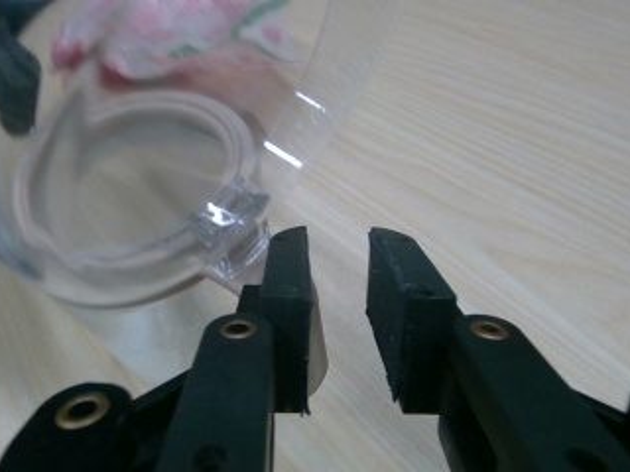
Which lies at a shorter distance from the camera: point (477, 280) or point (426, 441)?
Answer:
point (426, 441)
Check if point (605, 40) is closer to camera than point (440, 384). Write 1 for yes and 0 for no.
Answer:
0
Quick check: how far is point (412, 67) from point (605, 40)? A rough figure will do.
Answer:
15 cm
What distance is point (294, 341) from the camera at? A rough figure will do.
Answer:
7 cm
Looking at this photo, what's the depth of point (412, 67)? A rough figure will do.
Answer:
32 cm
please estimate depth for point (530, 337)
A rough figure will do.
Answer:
19 cm
